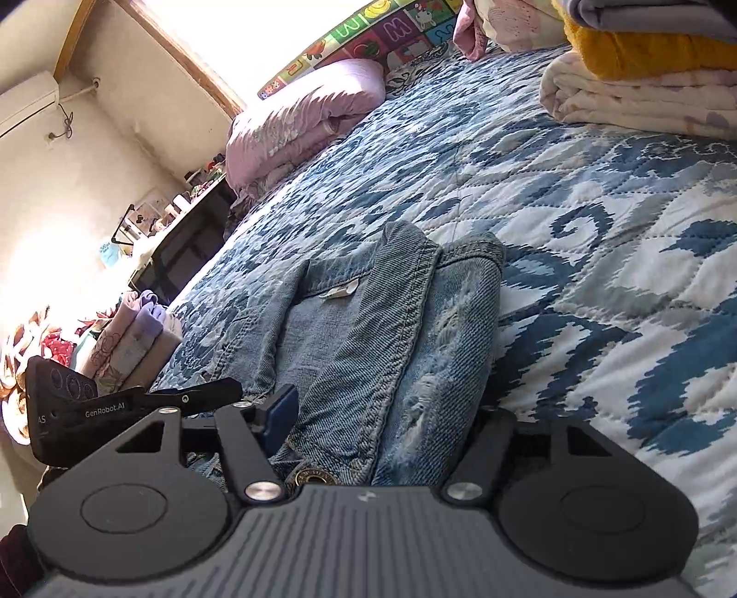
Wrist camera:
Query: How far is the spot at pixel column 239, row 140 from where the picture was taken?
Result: Approximately 1.111 m.
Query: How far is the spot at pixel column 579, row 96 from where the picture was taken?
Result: Approximately 0.202 m.
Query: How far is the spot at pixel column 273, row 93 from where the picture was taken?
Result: Approximately 1.422 m.
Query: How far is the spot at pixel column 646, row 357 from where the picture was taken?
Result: Approximately 0.093 m.
